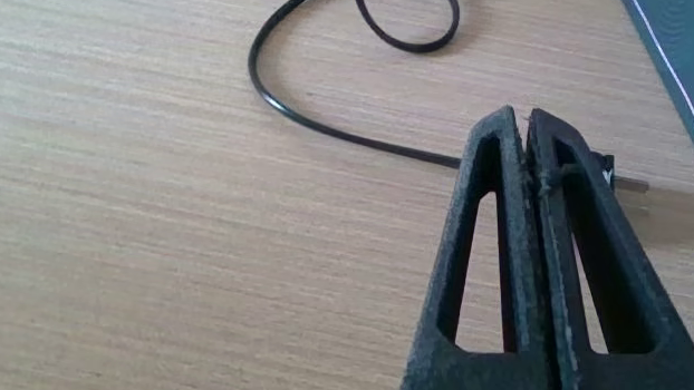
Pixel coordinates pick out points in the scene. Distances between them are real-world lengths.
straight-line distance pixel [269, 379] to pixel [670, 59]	23.1 cm
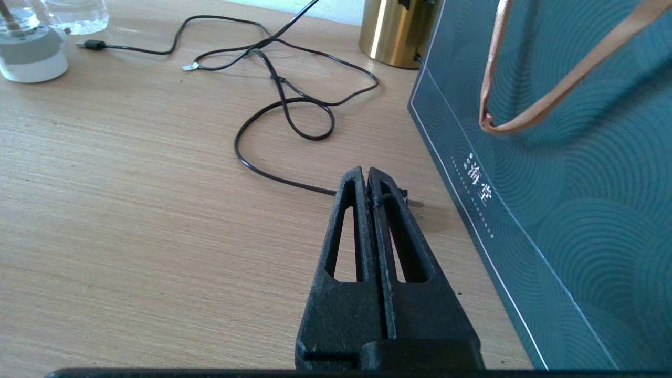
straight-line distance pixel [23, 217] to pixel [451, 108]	35.9 cm
